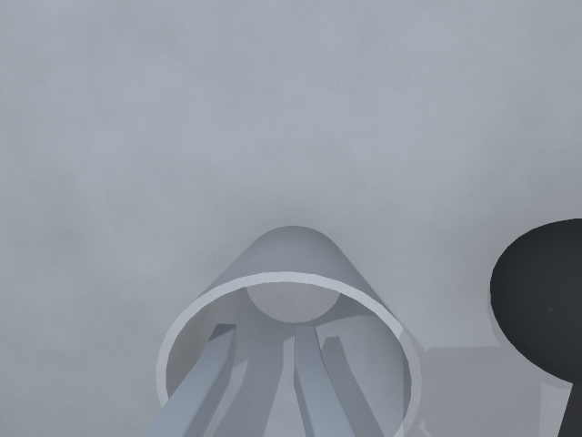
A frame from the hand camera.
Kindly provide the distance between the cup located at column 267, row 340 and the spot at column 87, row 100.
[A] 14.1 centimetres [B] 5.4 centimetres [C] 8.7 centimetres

A

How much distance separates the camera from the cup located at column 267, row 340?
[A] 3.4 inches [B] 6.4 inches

B

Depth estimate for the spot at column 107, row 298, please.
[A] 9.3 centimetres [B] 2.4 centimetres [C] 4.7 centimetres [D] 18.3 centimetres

D

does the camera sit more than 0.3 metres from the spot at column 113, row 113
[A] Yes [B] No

B

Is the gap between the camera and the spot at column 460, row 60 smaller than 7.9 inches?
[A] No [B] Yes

B

